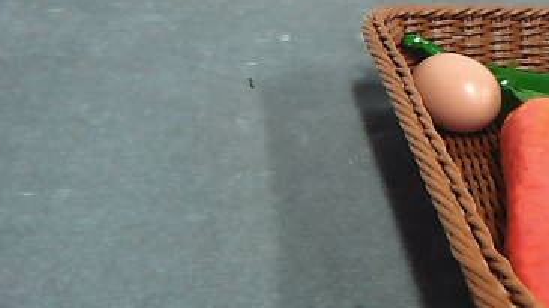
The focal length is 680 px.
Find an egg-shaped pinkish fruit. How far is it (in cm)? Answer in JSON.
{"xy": [457, 90], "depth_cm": 39.0}
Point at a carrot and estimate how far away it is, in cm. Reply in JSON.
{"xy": [540, 193], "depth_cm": 30.6}
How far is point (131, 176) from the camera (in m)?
0.377
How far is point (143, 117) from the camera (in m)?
0.431
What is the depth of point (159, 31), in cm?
55.0
